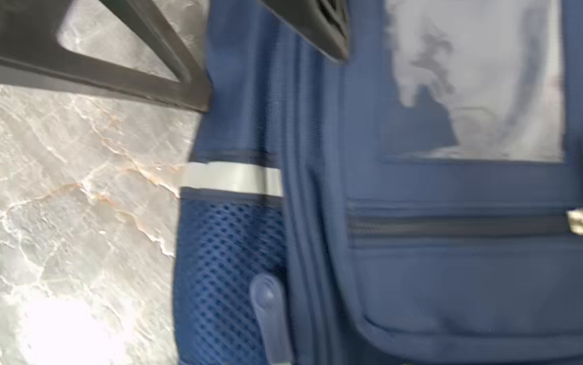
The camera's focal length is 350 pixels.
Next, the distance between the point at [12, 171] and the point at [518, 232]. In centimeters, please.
21.7
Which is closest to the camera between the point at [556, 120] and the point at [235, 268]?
point at [235, 268]
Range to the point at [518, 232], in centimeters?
12.6
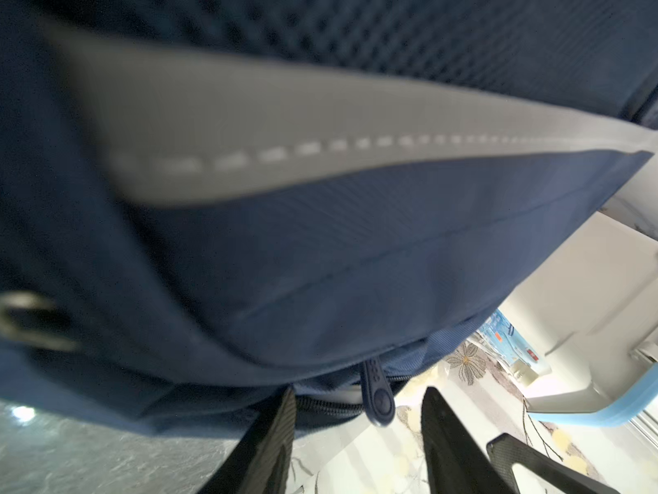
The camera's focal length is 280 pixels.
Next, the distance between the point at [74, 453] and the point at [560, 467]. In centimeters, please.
23.3
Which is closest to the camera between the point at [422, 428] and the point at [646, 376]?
point at [422, 428]
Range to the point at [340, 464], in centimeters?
71.5
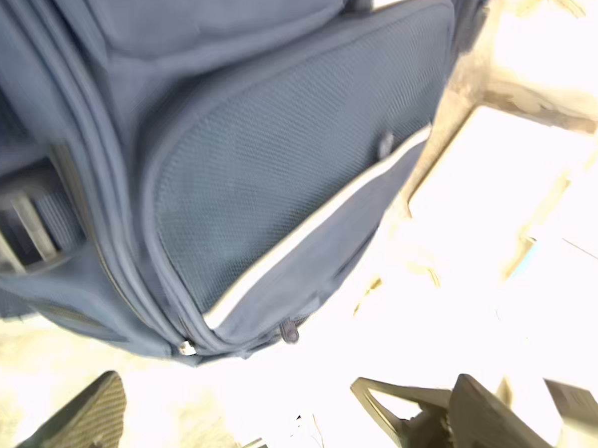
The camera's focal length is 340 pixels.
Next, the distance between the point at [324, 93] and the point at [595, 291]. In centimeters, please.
97.4
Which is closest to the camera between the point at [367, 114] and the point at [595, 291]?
point at [367, 114]
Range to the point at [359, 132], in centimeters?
19.7
